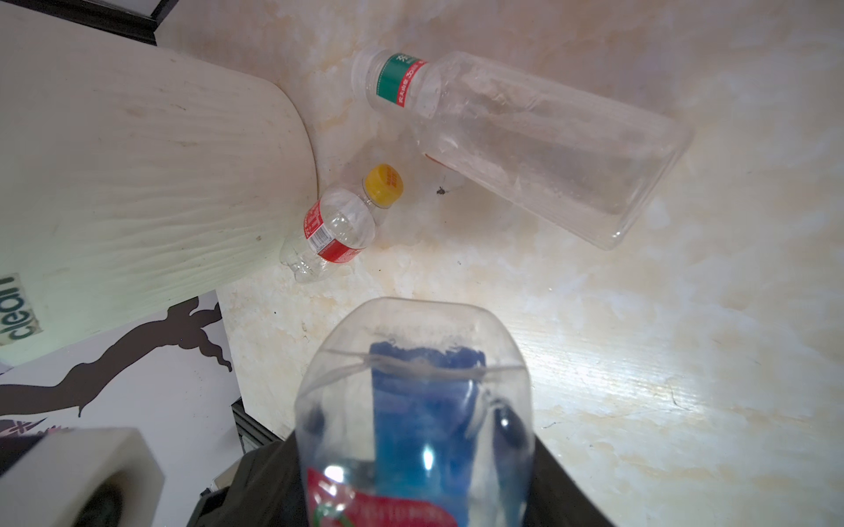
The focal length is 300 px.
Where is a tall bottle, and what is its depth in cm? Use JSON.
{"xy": [335, 233], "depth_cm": 25.6}
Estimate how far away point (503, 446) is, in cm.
6.6
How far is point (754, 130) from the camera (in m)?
0.14
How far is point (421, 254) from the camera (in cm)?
28.0
